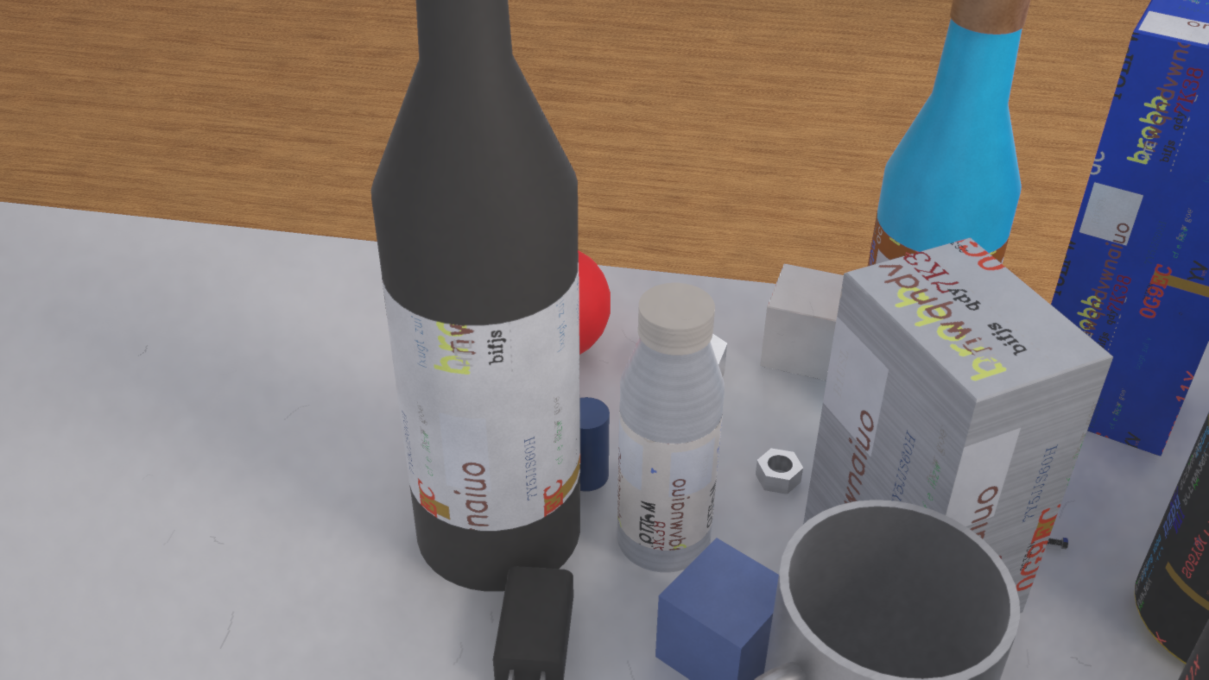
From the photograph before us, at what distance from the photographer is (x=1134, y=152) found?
528mm

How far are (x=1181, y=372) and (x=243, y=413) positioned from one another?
46.1 centimetres

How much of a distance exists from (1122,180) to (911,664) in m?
0.233

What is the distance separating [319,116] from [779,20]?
0.963m

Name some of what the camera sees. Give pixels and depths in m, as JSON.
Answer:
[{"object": "box", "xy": [956, 399], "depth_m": 0.429}, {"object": "nut", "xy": [779, 463], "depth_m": 0.595}]

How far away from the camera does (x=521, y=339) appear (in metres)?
0.452

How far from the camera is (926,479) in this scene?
1.511 ft

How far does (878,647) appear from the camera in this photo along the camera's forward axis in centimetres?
47.9

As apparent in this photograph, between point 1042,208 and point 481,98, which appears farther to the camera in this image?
point 1042,208

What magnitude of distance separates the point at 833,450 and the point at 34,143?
1.951 metres

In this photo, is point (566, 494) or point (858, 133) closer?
point (566, 494)

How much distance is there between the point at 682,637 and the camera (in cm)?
49.0

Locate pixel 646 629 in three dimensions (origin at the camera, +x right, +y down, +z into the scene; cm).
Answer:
(1.8, 12.4, 52.2)

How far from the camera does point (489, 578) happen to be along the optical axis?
0.532 metres

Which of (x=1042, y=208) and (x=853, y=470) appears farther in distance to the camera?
(x=1042, y=208)

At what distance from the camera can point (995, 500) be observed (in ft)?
1.520

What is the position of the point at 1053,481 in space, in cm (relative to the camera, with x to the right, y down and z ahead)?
(17.5, 5.5, 47.4)

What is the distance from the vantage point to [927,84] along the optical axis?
229.5 cm
